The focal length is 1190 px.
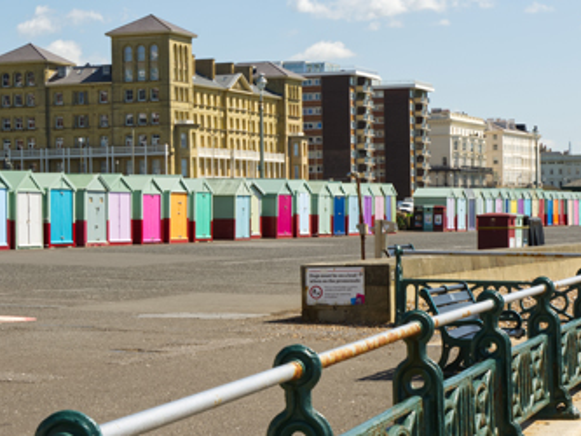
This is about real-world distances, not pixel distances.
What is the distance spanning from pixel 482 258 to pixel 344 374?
7.48 metres

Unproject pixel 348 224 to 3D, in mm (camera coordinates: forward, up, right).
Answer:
(60181, -308, 2904)

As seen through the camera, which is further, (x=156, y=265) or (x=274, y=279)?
(x=156, y=265)

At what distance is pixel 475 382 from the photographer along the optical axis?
5.49 metres

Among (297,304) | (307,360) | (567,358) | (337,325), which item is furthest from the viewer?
(297,304)

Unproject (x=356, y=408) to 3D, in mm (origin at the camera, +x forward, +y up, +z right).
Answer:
(8046, -1288, 447)

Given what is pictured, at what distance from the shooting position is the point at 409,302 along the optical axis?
15497 millimetres

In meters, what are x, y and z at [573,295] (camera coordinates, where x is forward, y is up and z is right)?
(18.80, -1.22, 4.46)

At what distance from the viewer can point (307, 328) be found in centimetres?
1354

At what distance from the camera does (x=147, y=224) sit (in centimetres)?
4542

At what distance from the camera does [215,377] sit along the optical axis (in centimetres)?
961

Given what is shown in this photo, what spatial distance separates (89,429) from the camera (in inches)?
113

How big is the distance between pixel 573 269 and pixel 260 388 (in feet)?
62.0

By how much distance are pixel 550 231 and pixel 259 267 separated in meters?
45.1

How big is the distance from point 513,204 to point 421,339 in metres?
76.1

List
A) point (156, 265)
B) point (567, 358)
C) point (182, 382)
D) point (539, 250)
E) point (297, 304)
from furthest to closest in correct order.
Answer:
point (156, 265), point (539, 250), point (297, 304), point (182, 382), point (567, 358)

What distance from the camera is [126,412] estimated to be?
25.8 ft

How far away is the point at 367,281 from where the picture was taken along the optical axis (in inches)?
558

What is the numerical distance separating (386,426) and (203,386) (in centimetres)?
474

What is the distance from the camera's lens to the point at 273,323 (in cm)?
1412

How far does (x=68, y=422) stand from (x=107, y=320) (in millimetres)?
11925

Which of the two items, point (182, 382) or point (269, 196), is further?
point (269, 196)

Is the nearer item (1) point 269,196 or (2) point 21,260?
(2) point 21,260
